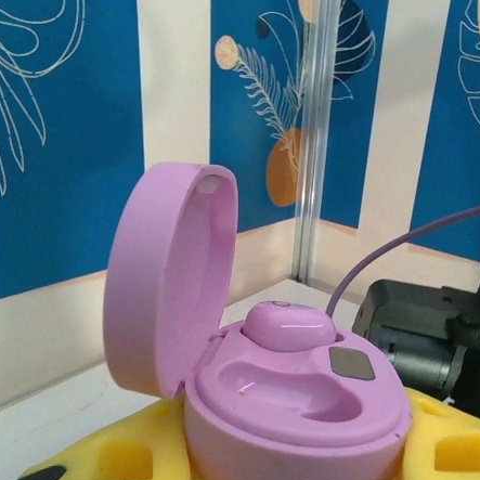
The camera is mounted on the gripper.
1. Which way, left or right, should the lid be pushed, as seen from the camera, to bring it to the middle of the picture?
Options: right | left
right
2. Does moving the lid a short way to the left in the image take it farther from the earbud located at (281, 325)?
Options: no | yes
yes
